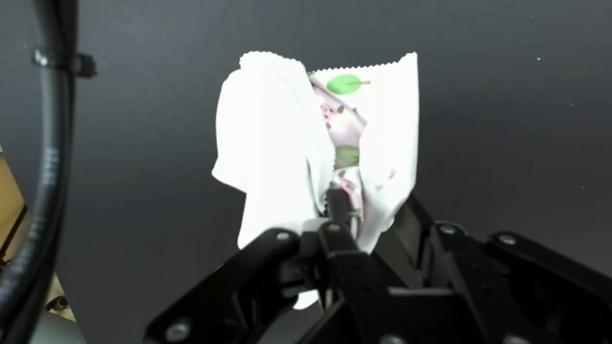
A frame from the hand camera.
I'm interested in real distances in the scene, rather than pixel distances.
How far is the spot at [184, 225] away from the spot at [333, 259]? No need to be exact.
44 cm
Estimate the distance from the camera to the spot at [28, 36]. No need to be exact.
45 cm
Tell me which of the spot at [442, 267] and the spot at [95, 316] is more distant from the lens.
The spot at [95, 316]
